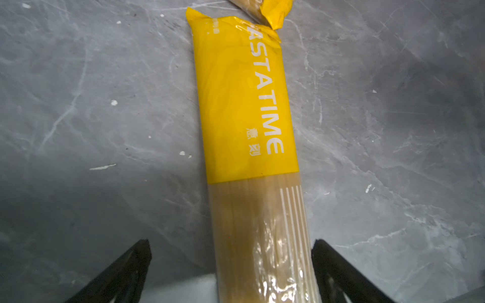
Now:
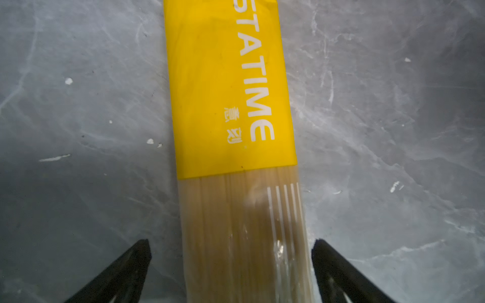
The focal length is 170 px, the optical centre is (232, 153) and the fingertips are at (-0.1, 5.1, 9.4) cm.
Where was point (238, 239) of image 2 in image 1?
[260, 230]
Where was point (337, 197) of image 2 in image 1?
[327, 196]
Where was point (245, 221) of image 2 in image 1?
[264, 215]
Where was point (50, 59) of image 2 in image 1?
[98, 84]
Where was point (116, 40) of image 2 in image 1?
[153, 70]
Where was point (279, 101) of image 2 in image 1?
[286, 124]
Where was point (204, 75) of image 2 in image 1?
[230, 103]
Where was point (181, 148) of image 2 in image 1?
[213, 159]
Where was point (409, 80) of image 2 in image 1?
[376, 107]
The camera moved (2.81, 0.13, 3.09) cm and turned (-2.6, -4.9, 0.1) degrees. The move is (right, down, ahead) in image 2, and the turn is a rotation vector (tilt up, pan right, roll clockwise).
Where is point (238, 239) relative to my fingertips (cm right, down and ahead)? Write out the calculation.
In image 1: (260, 230)
Lens distortion: small
With the camera's turn undone = (260, 230) rotated by (2.6, 4.9, -0.1) degrees = (275, 222)
Disparity in x = 275 - 238 = 37 px
Pixels from centre = 275 - 232 = 43 px
Depth = (focal length × move right - pixels from centre × move ahead) / disparity = (170 × 2.81 - 43 × 3.09) / 37 = (477.7 - 132.87) / 37 = 344.83 / 37 = 9.3 cm
Right of the camera ≈ 0.3 cm
Down from the camera ≈ 4.4 cm
From the fingertips = (right, down, depth) - fingertips = (0.3, 4.4, 9.3) - (-0.1, 5.1, 9.4) = (0.4, -0.7, -0.1) cm
Between the fingers? yes
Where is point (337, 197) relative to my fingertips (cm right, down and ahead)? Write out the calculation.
In image 1: (327, 196)
Lens distortion: small
With the camera's turn undone = (327, 196) rotated by (2.6, 4.9, -0.1) degrees = (346, 190)
Disparity in x = 346 - 337 = 9 px, too small to triangulate
Estimated depth ≈ 13.6 cm
Right of the camera ≈ 8.5 cm
Down from the camera ≈ 3.3 cm
From the fingertips = (right, down, depth) - fingertips = (8.5, 3.3, 13.6) - (-0.1, 5.1, 9.4) = (8.6, -1.8, 4.2) cm
Between the fingers? no
